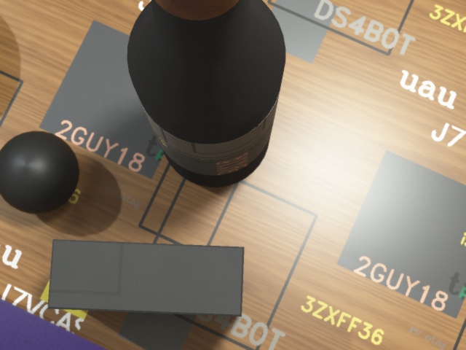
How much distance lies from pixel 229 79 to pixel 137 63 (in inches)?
1.51

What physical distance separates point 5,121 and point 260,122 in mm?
181

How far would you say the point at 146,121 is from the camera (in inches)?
17.37

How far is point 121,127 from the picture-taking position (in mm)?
441

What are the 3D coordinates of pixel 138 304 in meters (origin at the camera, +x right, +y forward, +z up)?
(-0.041, 0.353, -0.057)

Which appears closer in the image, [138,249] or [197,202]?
[138,249]

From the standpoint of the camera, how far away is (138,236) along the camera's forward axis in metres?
0.431

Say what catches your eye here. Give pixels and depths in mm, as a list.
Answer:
- ball (37, 172): 394 mm

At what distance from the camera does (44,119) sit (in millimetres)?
442

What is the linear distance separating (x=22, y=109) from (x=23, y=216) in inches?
2.35

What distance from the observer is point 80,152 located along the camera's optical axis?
43.9 centimetres

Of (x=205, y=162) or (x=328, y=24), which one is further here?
(x=328, y=24)

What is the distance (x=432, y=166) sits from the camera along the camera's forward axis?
437mm

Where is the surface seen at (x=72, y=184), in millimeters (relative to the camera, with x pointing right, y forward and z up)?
(-81, 409, -5)

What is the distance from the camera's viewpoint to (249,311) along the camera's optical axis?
424 millimetres

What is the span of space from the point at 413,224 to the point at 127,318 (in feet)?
0.525

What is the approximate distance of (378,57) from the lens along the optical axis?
447mm

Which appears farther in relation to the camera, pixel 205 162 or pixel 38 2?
pixel 38 2
